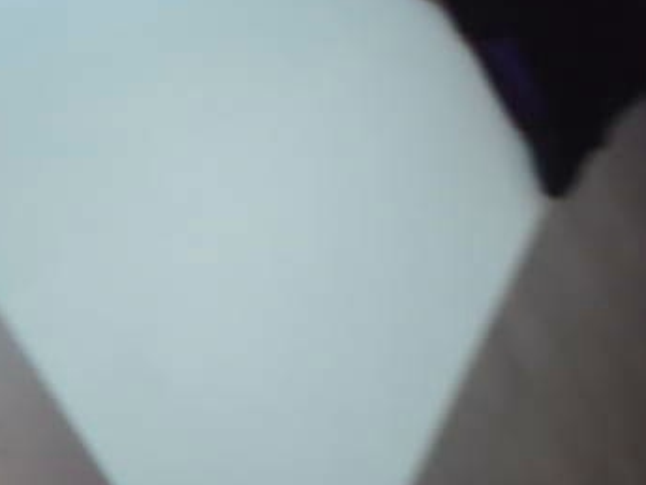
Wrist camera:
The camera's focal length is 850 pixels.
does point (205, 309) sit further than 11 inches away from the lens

yes

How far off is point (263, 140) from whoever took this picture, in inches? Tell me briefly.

The z-distance from the camera to point (263, 140) is 17.6 inches.

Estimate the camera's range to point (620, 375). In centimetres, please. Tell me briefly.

Point (620, 375) appears at a camera distance of 286.9 centimetres.

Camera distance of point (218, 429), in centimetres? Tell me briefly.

From the viewpoint of this photo, point (218, 429) is 35.6 centimetres away.

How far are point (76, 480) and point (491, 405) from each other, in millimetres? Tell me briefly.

The actual distance between point (76, 480) and point (491, 405) is close to 1860 millimetres.

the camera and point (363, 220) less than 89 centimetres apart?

yes

